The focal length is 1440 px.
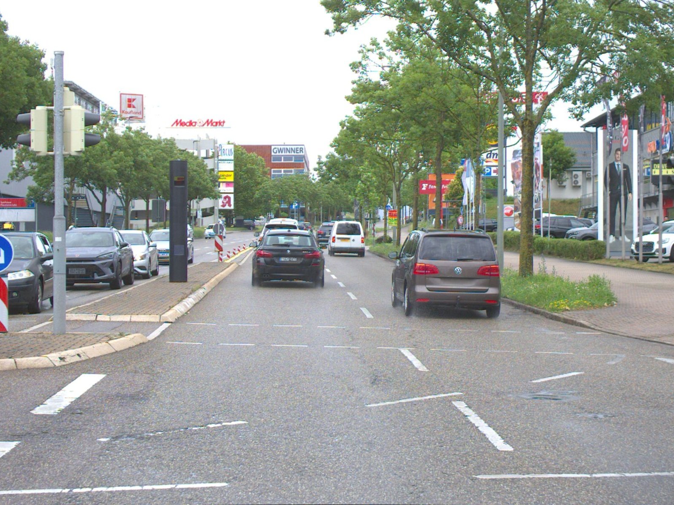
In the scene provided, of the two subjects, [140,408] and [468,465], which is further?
[140,408]

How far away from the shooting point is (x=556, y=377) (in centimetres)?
1559

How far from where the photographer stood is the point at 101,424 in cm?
1114

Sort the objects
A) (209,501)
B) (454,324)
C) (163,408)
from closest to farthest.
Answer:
1. (209,501)
2. (163,408)
3. (454,324)

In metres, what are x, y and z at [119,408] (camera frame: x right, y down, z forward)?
(-1.84, 1.31, 12.19)

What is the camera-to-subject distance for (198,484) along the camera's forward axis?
342 inches

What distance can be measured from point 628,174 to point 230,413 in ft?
155

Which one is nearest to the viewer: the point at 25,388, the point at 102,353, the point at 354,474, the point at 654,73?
the point at 354,474

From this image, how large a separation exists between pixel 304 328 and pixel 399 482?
13.5m

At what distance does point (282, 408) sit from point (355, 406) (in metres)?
0.68

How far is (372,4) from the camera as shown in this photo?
116 feet

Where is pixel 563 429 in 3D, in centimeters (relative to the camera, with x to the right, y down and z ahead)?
(177, 138, 1131)

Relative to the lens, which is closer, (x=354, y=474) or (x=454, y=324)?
(x=354, y=474)

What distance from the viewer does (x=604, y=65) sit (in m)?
31.9

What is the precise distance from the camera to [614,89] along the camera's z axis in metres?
31.3

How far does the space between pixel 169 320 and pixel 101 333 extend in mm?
4512

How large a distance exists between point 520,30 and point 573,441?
25.7 m

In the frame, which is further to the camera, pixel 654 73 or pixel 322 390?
pixel 654 73

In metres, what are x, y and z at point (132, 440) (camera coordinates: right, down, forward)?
(-1.48, 1.35, 10.43)

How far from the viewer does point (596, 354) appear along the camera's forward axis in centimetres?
1924

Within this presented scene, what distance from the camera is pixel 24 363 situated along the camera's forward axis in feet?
49.3

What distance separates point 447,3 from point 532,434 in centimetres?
2442

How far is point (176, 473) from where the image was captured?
9100 millimetres
